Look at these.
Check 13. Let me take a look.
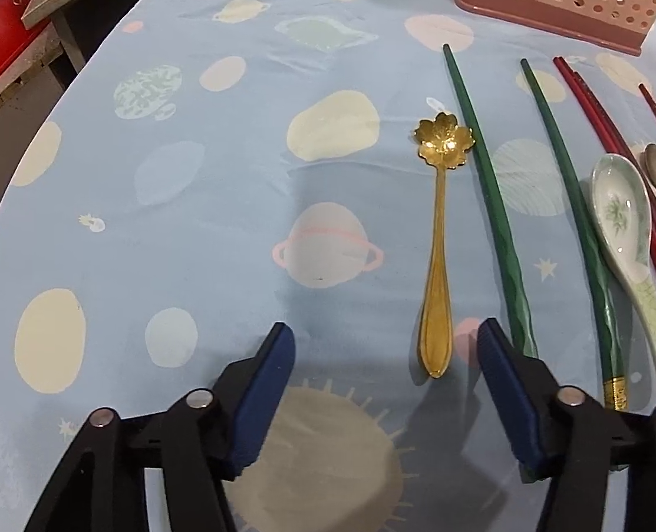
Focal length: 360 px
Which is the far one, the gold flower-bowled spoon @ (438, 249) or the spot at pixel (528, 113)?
The spot at pixel (528, 113)
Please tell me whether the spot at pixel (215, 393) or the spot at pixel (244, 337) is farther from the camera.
The spot at pixel (244, 337)
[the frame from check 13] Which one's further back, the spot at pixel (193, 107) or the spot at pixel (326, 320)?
The spot at pixel (193, 107)
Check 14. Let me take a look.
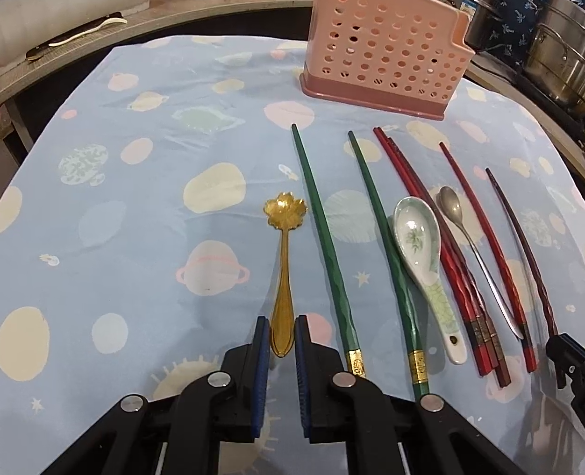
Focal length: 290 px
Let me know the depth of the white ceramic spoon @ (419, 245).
Approx. 18.8 centimetres
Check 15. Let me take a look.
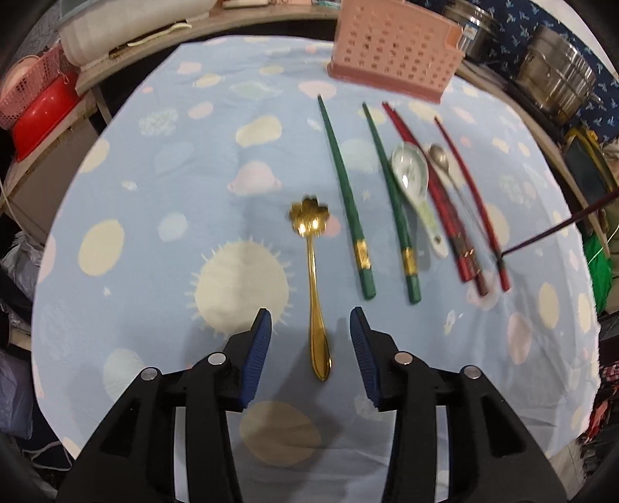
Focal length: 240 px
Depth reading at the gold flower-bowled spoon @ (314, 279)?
Approx. 15.3 centimetres
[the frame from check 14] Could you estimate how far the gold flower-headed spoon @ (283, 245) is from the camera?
Approx. 17.8 centimetres
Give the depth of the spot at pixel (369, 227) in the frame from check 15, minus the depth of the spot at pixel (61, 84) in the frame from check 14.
-11.0 centimetres
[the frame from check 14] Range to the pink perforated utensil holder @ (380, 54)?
Approx. 24.0 centimetres
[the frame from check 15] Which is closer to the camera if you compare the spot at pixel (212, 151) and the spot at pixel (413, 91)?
The spot at pixel (212, 151)
